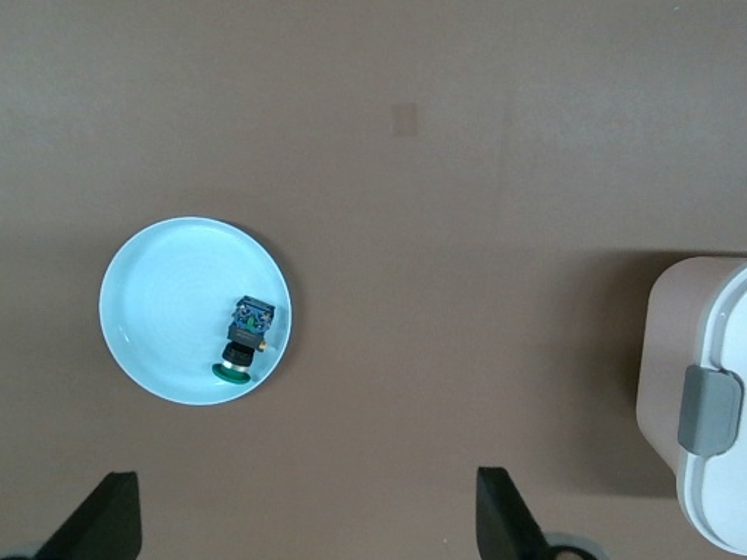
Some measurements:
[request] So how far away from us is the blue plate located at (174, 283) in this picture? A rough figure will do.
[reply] About 55 centimeters.
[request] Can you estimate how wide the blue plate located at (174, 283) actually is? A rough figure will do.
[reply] About 18 centimeters.
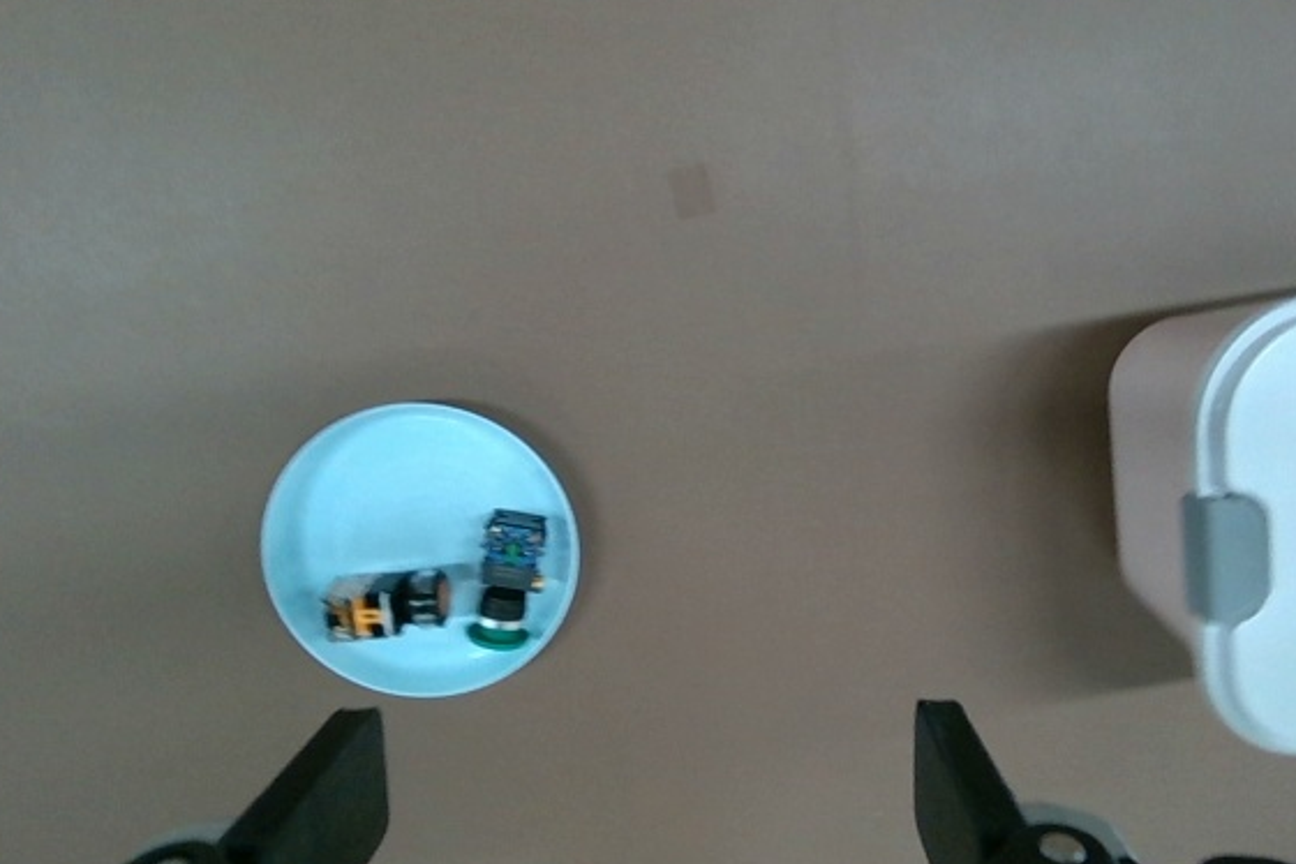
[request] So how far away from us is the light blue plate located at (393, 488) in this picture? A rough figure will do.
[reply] About 54 centimeters.
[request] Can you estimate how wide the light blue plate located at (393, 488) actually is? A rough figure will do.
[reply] About 19 centimeters.
